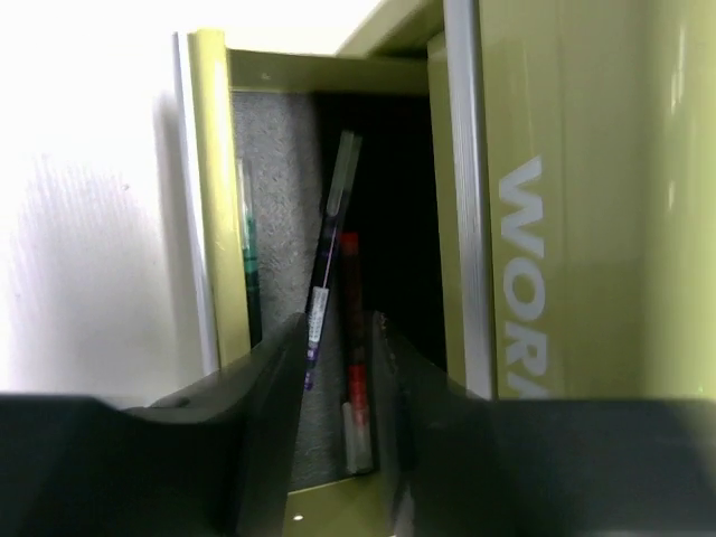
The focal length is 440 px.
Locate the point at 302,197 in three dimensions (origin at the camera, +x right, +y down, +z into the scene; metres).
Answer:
(-0.031, -0.043, 0.244)

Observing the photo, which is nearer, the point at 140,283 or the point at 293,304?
the point at 140,283

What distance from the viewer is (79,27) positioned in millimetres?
208

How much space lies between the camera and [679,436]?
0.032 metres

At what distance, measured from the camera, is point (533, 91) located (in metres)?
0.109

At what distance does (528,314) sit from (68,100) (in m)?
0.229

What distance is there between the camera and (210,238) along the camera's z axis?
16.8cm

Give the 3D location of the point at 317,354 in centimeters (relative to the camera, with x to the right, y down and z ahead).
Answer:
(-2.4, 4.5, 25.0)

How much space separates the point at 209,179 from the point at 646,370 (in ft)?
0.489

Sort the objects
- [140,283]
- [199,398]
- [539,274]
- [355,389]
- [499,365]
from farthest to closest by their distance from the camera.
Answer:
[355,389] → [140,283] → [499,365] → [539,274] → [199,398]

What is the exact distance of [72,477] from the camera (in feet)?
0.105

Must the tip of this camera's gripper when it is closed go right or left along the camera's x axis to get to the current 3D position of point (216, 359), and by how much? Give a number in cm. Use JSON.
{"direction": "left", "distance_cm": 5.1}

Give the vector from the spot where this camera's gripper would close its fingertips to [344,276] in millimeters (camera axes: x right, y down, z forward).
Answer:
(-2, -16, 96)

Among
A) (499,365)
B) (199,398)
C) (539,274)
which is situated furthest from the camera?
(499,365)

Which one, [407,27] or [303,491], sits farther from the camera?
[303,491]

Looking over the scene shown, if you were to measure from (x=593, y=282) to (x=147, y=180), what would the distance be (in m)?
0.214

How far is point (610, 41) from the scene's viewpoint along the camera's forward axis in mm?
89

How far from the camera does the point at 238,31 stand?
233 millimetres

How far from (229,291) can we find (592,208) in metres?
0.129

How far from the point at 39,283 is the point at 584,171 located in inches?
9.55

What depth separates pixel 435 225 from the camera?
0.848 feet

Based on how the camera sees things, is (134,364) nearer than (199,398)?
No

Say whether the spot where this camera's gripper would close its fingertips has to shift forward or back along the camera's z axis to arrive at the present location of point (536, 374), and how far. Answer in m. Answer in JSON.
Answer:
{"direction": "back", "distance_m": 0.026}

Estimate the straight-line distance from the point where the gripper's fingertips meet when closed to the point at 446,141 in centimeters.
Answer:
8.2

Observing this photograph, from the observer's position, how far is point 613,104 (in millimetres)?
90

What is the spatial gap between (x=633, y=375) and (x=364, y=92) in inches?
7.66

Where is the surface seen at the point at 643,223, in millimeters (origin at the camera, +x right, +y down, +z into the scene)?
(58, -11, 89)
